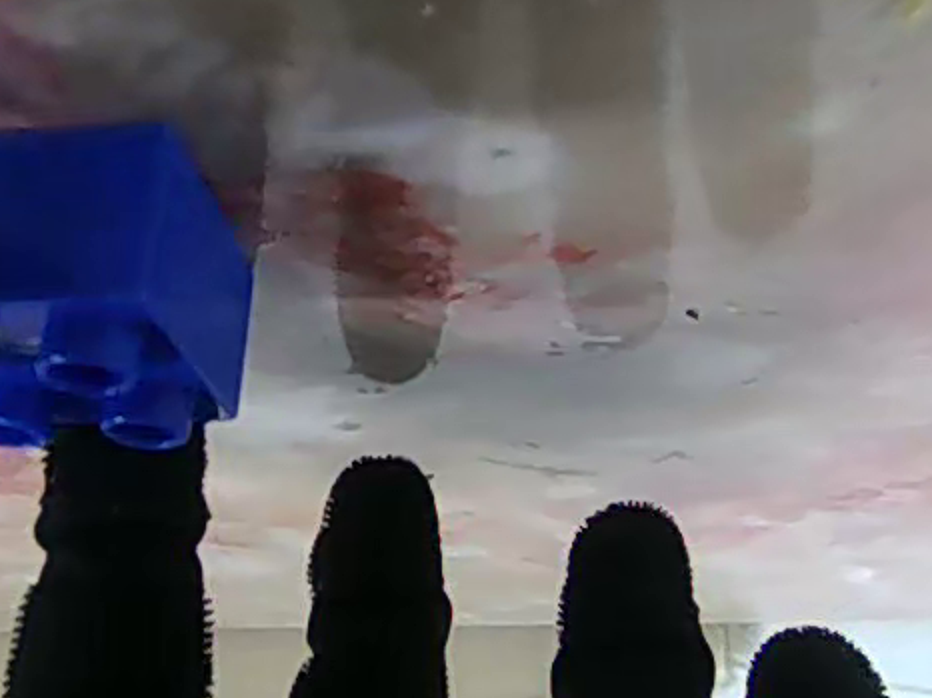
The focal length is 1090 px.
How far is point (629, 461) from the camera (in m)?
0.200
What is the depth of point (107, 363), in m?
0.110
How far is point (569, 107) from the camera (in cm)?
10.7
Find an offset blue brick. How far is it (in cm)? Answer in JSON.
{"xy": [99, 327], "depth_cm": 10.7}
